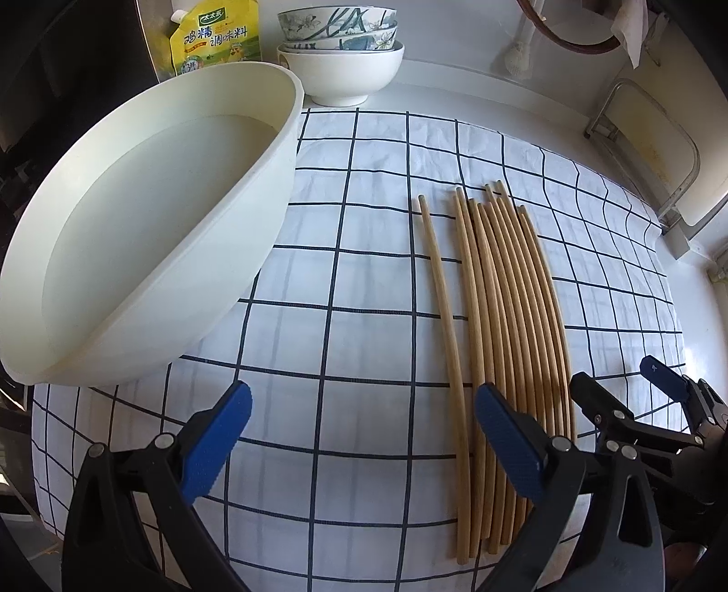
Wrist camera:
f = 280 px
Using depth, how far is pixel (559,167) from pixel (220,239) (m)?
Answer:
approx. 0.306 m
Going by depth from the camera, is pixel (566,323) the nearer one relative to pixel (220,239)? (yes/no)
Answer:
no
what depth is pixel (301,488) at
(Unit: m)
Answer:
approx. 0.116 m
